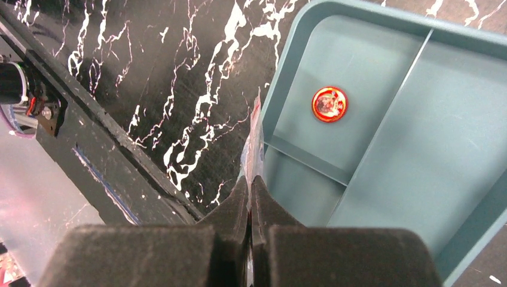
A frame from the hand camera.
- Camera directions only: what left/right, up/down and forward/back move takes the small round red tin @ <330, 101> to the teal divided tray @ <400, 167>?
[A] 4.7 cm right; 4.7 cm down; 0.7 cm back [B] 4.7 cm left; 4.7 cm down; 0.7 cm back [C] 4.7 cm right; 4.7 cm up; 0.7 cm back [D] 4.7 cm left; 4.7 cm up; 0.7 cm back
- [A]
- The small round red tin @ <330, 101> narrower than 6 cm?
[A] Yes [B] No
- [A]
